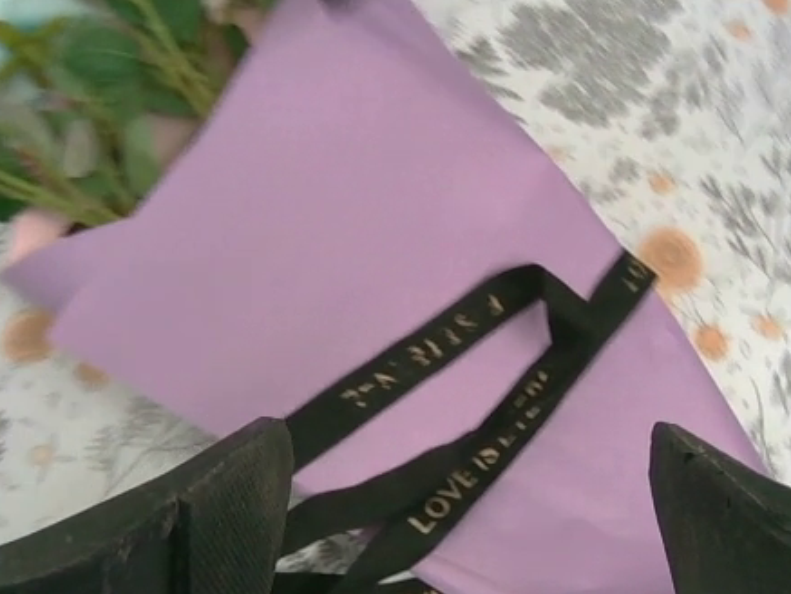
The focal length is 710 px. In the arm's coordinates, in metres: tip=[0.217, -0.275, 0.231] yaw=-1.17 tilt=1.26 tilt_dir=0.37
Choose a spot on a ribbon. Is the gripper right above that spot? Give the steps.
Ribbon: pixel (489, 435)
Where the gripper would land: (429, 540)
Gap right in the image ≈ 0.027 m
Gap up in the image ≈ 0.048 m
Image right, in the arm's axes = (cos(yaw), sin(yaw)) = (cos(-1.17), sin(-1.17)) = (0.390, -0.921)
Image up, in the arm's axes = (-sin(yaw), cos(yaw)) = (0.921, 0.390)
Move = gap right × image right + gap up × image up = 0.027 × (0.390, -0.921) + 0.048 × (0.921, 0.390) = (0.055, -0.006) m
New position = tip + move = (0.217, -0.275) + (0.055, -0.006) = (0.272, -0.281) m
Length of the move = √(0.055² + (-0.006)²) = 0.055 m
Lined up (within 0.02 m)? 0.055 ≥ 0.02, so no
